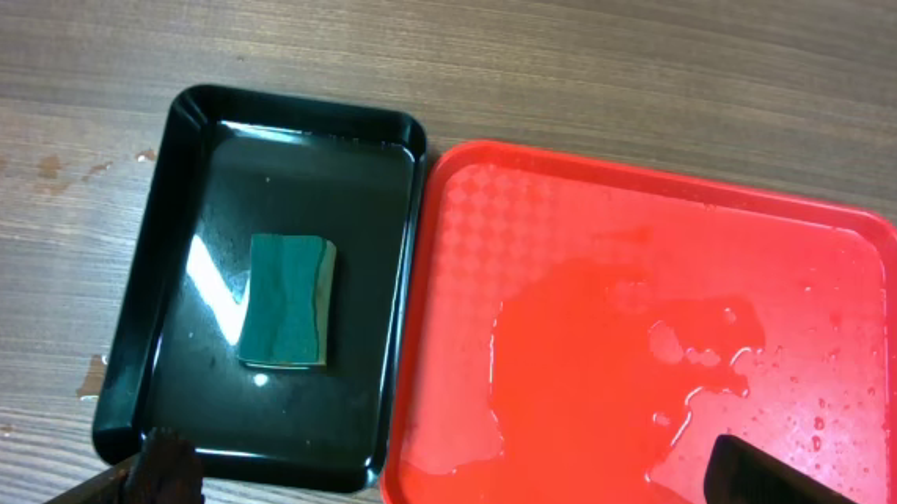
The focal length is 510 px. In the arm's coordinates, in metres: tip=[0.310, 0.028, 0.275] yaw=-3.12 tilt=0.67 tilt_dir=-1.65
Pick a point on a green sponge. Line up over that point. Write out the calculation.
Green sponge: pixel (289, 299)
Going straight down, the gripper lands at: (421, 409)
Offset right in the image ~ -0.093 m
Offset up in the image ~ 0.075 m
Image right, in the arm's axes = (cos(yaw), sin(yaw)) = (cos(-3.12), sin(-3.12)) = (-1.000, -0.022)
Image up, in the arm's axes = (-sin(yaw), cos(yaw)) = (0.022, -1.000)
Move = offset right * image right + offset up * image up = -0.093 * (-1.000, -0.022) + 0.075 * (0.022, -1.000) = (0.095, -0.073) m
Target = tip + move = (0.310, 0.028) + (0.095, -0.073) = (0.405, -0.045) m
Distance to move = sqrt(0.095**2 + (-0.073)**2) = 0.120 m
Lined up to begin with (within 0.02 m)? 0.120 >= 0.02, so no
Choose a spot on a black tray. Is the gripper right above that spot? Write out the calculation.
Black tray: pixel (303, 173)
Going straight down, the gripper lands at: (421, 409)
Offset right in the image ~ -0.095 m
Offset up in the image ~ 0.179 m
Image right, in the arm's axes = (cos(yaw), sin(yaw)) = (cos(-3.12), sin(-3.12)) = (-1.000, -0.022)
Image up, in the arm's axes = (-sin(yaw), cos(yaw)) = (0.022, -1.000)
Move = offset right * image right + offset up * image up = -0.095 * (-1.000, -0.022) + 0.179 * (0.022, -1.000) = (0.099, -0.177) m
Target = tip + move = (0.310, 0.028) + (0.099, -0.177) = (0.409, -0.149) m
Distance to move = sqrt(0.099**2 + (-0.177)**2) = 0.203 m
Lined up (within 0.02 m)? 0.203 >= 0.02, so no
